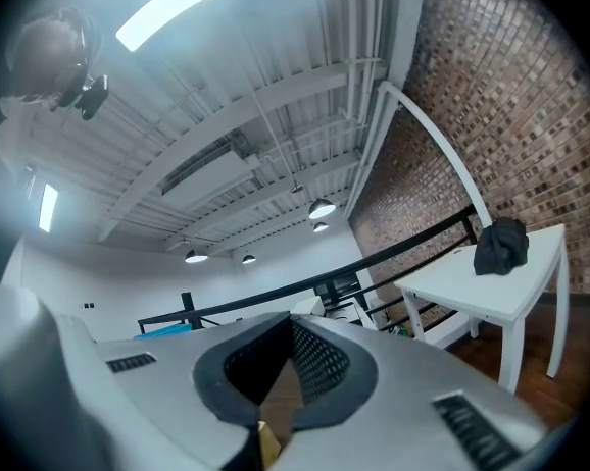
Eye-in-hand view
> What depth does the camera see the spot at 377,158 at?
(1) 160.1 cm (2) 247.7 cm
(2)
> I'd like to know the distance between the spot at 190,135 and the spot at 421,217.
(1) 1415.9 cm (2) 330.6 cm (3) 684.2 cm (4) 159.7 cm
(2)
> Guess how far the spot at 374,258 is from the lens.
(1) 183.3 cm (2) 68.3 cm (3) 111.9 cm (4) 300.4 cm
(3)
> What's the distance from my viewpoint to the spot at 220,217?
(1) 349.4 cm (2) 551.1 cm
(1)
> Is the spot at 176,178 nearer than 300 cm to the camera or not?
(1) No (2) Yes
(2)
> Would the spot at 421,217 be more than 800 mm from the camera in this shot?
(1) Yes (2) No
(1)
